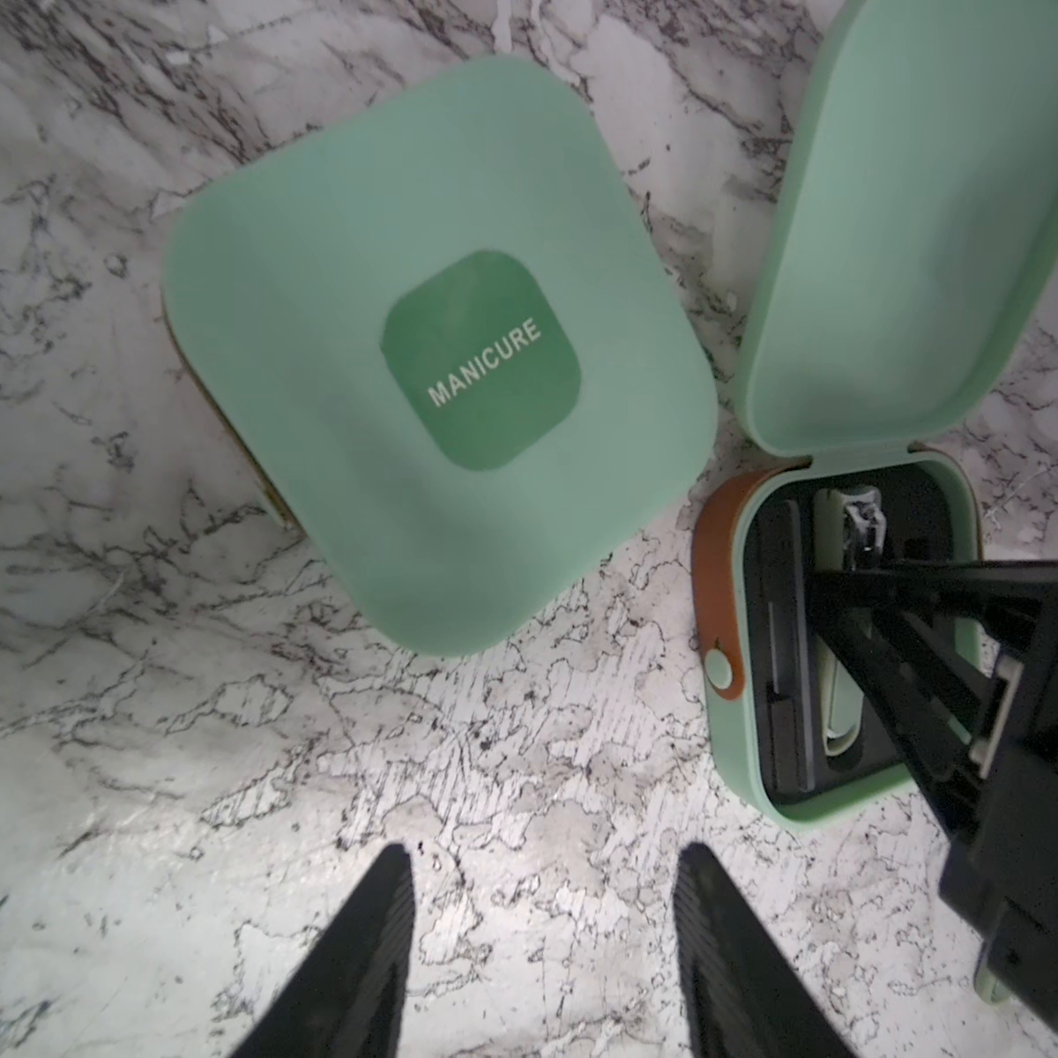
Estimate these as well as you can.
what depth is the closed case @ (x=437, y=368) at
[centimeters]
12.7
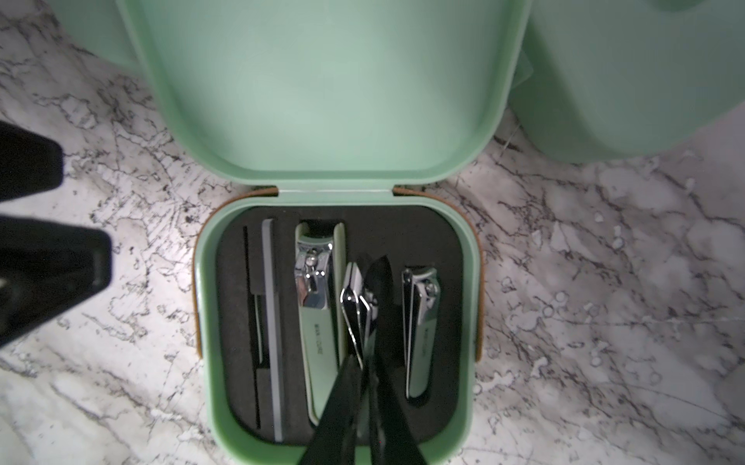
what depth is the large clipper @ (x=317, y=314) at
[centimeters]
10.2
